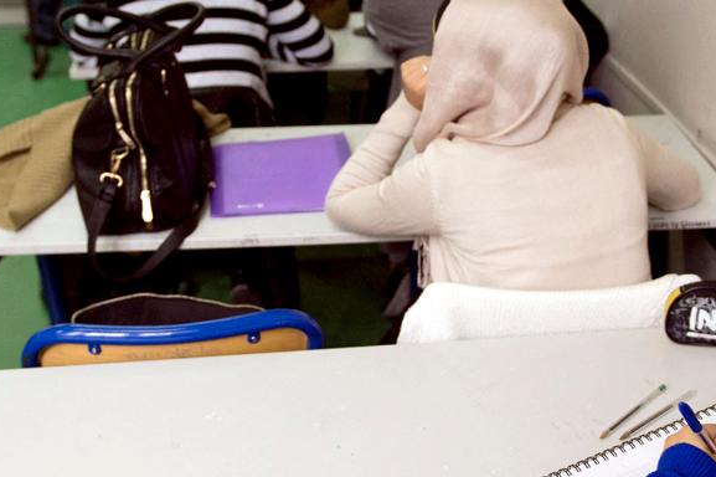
### Camera distance of the pencil at 655,415? No need to be exact.
6 feet

### Which one is closer up, the white desk at 310,227 or the spiral notebook at 648,447?
the spiral notebook

